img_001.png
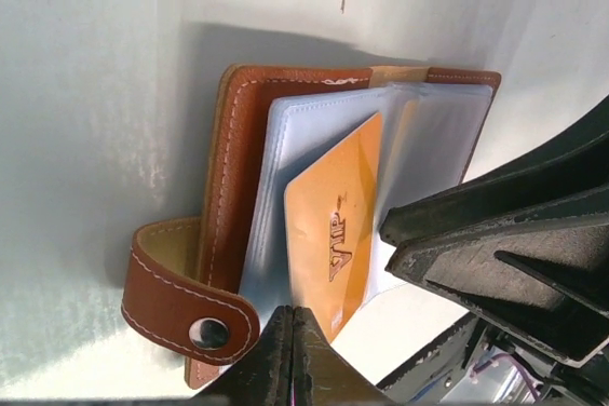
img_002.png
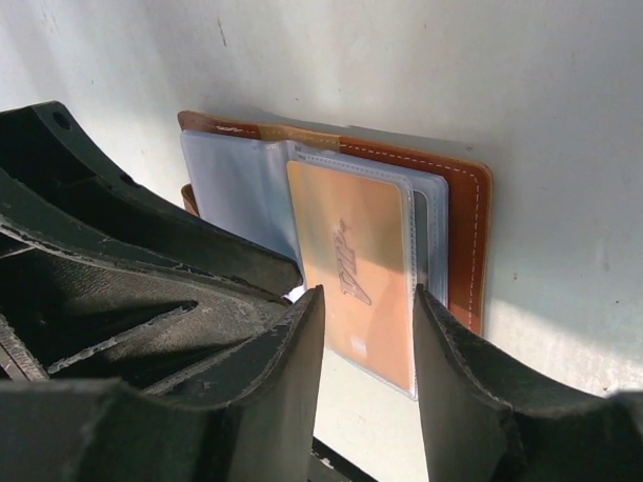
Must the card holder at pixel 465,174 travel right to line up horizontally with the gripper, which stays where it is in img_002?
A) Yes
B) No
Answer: B
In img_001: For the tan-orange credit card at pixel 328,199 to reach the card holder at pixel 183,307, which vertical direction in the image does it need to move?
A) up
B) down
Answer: B
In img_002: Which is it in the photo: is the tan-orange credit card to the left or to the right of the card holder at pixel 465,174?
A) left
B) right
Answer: A
